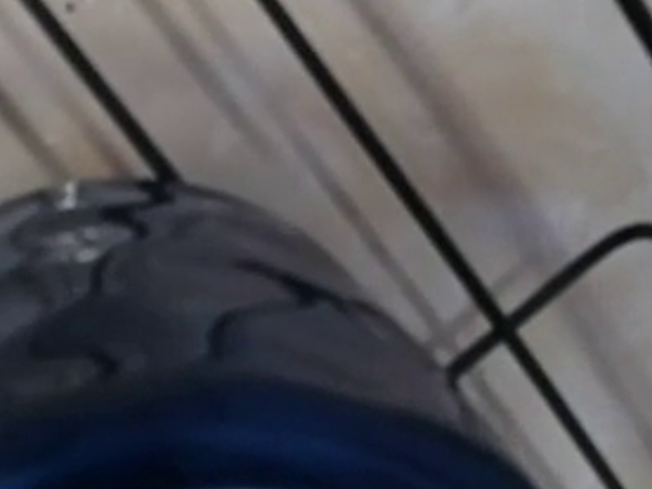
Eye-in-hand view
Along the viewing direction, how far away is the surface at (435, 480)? The surface at (435, 480) is at a depth of 9.0cm.
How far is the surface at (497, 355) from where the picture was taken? The surface at (497, 355) appears at a camera distance of 21.3cm.
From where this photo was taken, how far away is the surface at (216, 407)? The surface at (216, 407) has a depth from the camera of 8.5cm.
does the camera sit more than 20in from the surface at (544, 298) No
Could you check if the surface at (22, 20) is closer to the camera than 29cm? Yes
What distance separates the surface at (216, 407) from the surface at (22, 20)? Taking depth into account, the surface at (216, 407) and the surface at (22, 20) are 11.3cm apart.
